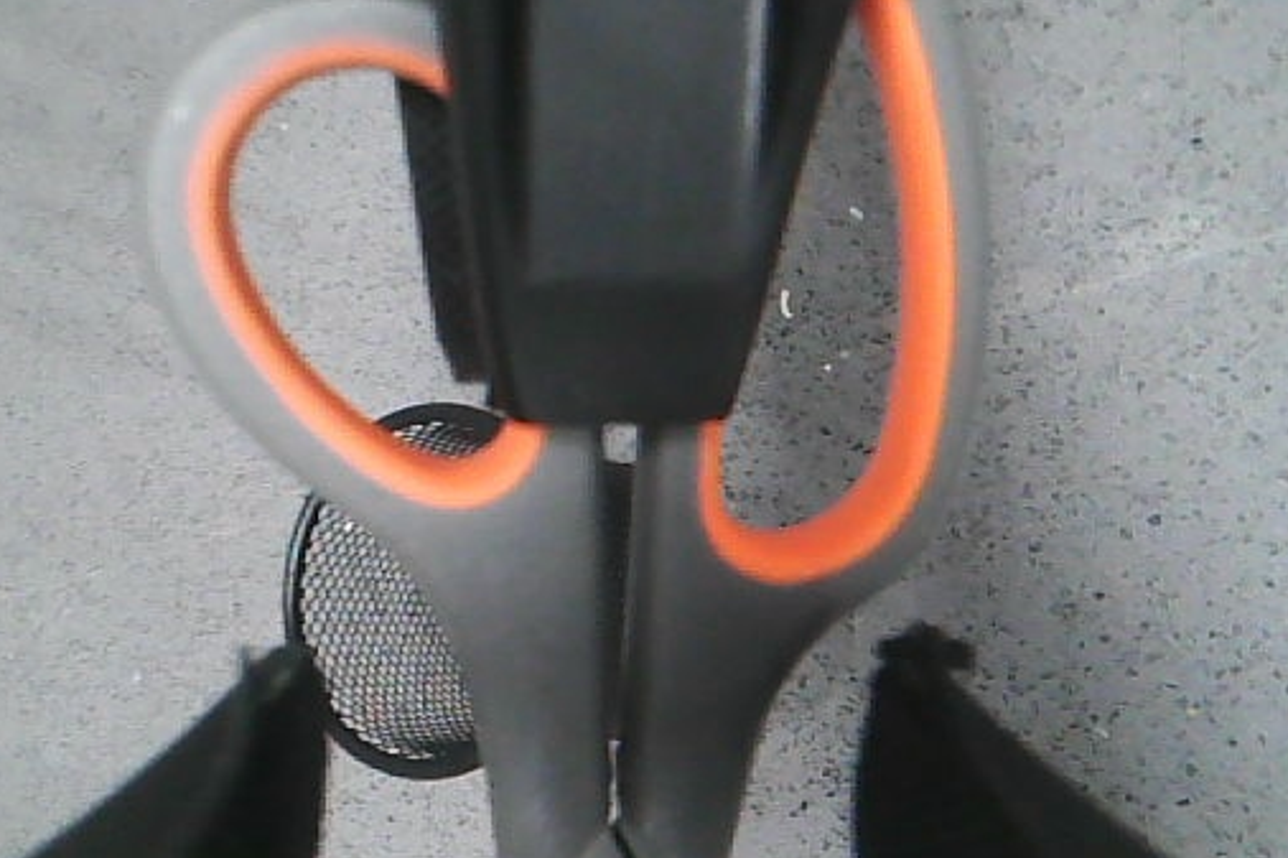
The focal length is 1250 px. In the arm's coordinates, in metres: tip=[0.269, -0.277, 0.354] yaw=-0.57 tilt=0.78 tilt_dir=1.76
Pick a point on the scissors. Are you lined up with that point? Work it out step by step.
Scissors: pixel (596, 591)
Going straight down, the gripper lands at: (668, 731)
Gap right in the image ≈ -0.003 m
Gap up in the image ≈ 0.014 m
Image right, in the arm's axes = (cos(yaw), sin(yaw)) = (cos(-0.57), sin(-0.57)) = (0.842, -0.540)
Image up, in the arm's axes = (-sin(yaw), cos(yaw)) = (0.540, 0.842)
Move = gap right × image right + gap up × image up = -0.003 × (0.842, -0.540) + 0.014 × (0.540, 0.842) = (0.005, 0.013) m
New position = tip + move = (0.269, -0.277) + (0.005, 0.013) = (0.274, -0.264) m
Length of the move = √(0.005² + 0.013²) = 0.014 m
Lined up (within 0.02 m)? 0.014 < 0.02, so yes
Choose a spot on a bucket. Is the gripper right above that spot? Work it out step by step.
Bucket: pixel (380, 640)
Going straight down, the gripper lands at: (668, 731)
Gap right in the image ≈ -0.168 m
Gap up in the image ≈ 0.003 m
Image right, in the arm's axes = (cos(yaw), sin(yaw)) = (cos(-0.57), sin(-0.57)) = (0.842, -0.540)
Image up, in the arm's axes = (-sin(yaw), cos(yaw)) = (0.540, 0.842)
Move = gap right × image right + gap up × image up = -0.168 × (0.842, -0.540) + 0.003 × (0.540, 0.842) = (-0.140, 0.093) m
New position = tip + move = (0.269, -0.277) + (-0.140, 0.093) = (0.129, -0.184) m
Length of the move = √((-0.140)² + 0.093²) = 0.168 m
Lined up (within 0.02 m)? 0.168 ≥ 0.02, so no
